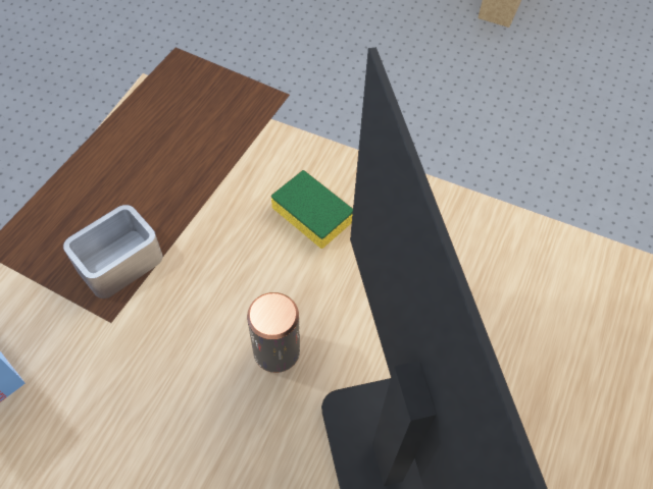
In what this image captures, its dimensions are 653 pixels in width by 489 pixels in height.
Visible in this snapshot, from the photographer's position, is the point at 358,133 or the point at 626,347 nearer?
the point at 626,347

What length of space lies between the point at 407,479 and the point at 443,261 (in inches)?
17.33

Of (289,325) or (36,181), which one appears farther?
(36,181)

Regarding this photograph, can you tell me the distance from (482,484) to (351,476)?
356mm

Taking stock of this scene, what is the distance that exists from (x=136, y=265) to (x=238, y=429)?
283 mm

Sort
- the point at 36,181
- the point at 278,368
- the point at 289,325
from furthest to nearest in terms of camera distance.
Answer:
the point at 36,181 → the point at 278,368 → the point at 289,325

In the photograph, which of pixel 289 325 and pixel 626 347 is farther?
pixel 626 347

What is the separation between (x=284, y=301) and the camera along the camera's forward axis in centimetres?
87.2

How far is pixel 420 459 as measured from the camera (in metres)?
0.745

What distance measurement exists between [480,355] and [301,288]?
0.552 meters

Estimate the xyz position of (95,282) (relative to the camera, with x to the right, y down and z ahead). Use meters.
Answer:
(-0.326, 0.054, 0.962)

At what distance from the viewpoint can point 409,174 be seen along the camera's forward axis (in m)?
0.581

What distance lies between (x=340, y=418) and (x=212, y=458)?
0.174m

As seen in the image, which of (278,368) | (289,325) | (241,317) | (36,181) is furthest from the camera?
(36,181)

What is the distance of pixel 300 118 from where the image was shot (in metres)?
2.437

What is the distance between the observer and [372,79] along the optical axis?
2.115 ft

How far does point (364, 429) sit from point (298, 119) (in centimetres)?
168.9

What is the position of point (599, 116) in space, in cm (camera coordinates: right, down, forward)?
(98.9, -46.4, 247.2)

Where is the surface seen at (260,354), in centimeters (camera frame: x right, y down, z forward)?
(-8.7, 14.5, 90.2)

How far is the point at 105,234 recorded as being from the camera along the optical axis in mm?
1025

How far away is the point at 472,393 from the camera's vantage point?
0.521 meters

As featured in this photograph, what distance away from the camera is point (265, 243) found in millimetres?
1061

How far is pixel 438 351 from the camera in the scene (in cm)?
59.6
